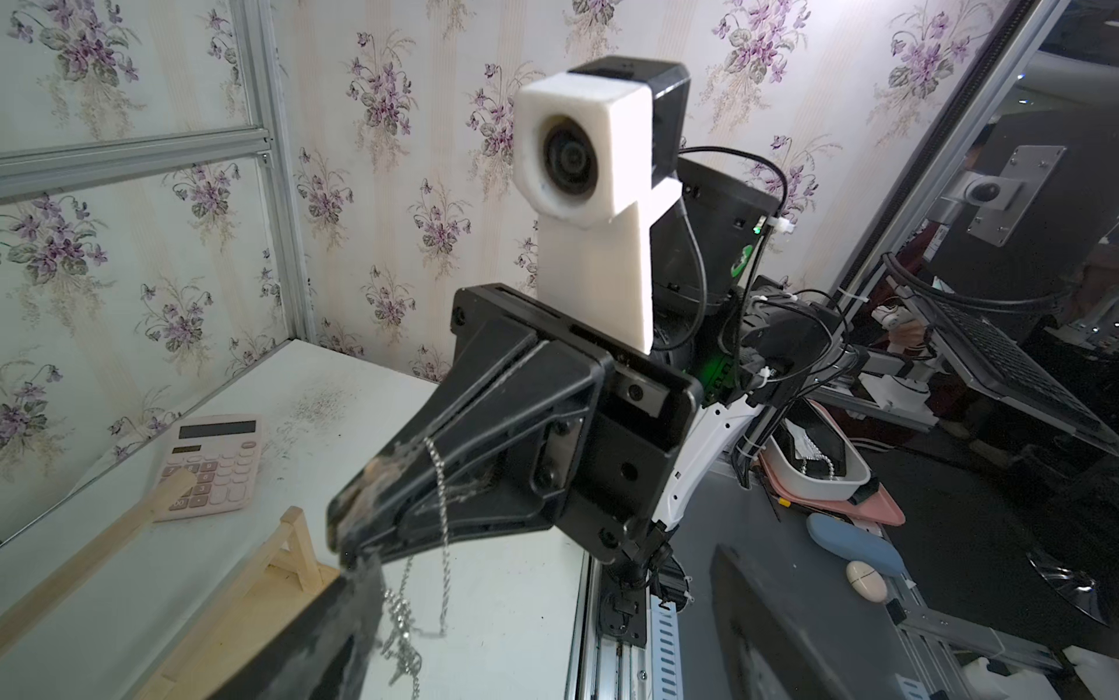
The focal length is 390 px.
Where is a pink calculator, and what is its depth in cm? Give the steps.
Pixel: (215, 445)
Endpoints: (209, 416), (209, 514)
Apparent size = 514 - 416 = 98 px
Real size ≈ 15.0 cm
Depth = focal length * real size / apparent size = 390 * 15.0 / 98 = 59.7 cm
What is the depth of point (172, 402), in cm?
67.1
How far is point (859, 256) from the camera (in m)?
0.622
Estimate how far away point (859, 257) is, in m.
0.622
